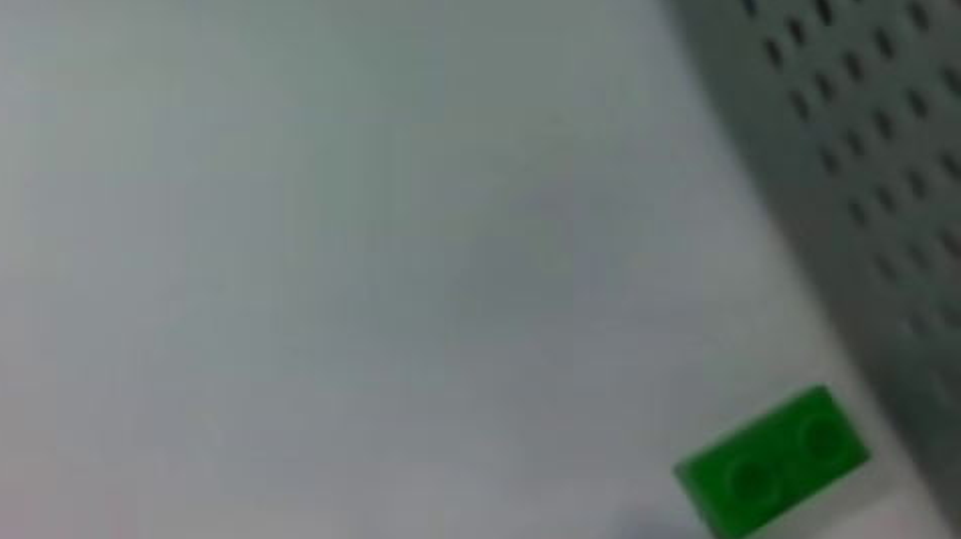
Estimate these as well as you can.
max dimension of the green block	32 mm
sensor-to-green block distance	226 mm
